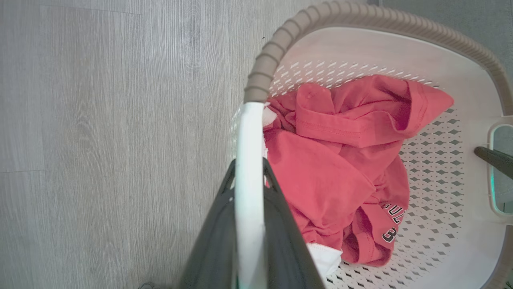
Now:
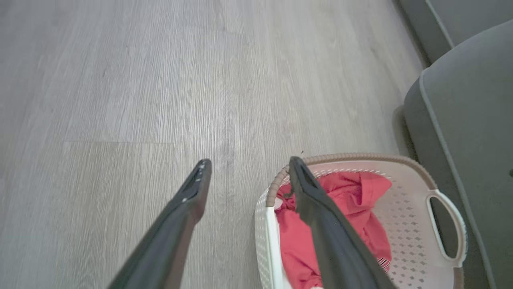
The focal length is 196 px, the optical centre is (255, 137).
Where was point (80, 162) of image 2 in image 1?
[58, 25]
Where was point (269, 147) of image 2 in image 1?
[233, 29]
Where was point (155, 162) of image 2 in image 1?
[127, 30]
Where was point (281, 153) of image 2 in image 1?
[243, 36]
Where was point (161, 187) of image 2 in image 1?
[135, 52]
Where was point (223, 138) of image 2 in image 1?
[189, 15]
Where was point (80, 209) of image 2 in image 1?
[67, 65]
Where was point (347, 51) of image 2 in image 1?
out of view
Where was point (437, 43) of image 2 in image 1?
out of view
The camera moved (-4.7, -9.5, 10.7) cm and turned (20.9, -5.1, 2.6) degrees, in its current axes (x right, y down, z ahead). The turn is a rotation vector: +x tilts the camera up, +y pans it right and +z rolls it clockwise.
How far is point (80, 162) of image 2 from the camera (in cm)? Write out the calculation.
Same point in image 1: (58, 25)
Lens distortion: too large to triangulate
Depth by eye ≈ 32.5 cm
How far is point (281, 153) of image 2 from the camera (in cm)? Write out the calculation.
Same point in image 1: (243, 36)
Lens distortion: small
With the camera's turn undone = (243, 36) rotated by (-20.9, 5.1, -2.6) degrees = (258, 115)
Shift in y = 115 - 153 = -38 px
Pixels from centre = 115 - 137 = -22 px
Depth = (focal length * move down - pixels from centre * move ahead) / shift = (196 * (-9.5) - (-22) * 10.7) / (-38) = (-1862 - (-235.4)) / (-38) = -1626.6 / (-38) = 42.8 cm
